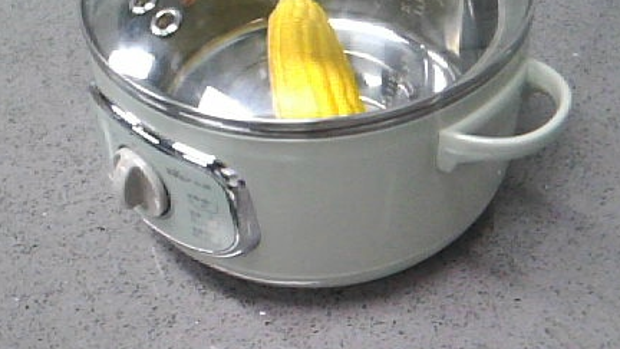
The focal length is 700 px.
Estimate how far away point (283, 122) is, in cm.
30.3
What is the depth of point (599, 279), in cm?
41.9
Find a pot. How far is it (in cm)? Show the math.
Position in the image: (330, 201)
Endpoints: (96, 105), (569, 105)
Size in pixels = 569 - 96 = 473 px
Actual size ≈ 23.1 cm
Distance = focal length × actual size / size in pixels = 700 × 23.1 / 473 = 34.2 cm
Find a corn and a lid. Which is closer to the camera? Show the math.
Corn: at (313, 84), depth ≈ 39.5 cm
Lid: at (425, 5), depth ≈ 45.1 cm
Depths: 39.5 < 45.1
Closer to the camera: corn
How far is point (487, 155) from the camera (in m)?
0.321
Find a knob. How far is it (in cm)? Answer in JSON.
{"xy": [138, 184], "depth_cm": 36.1}
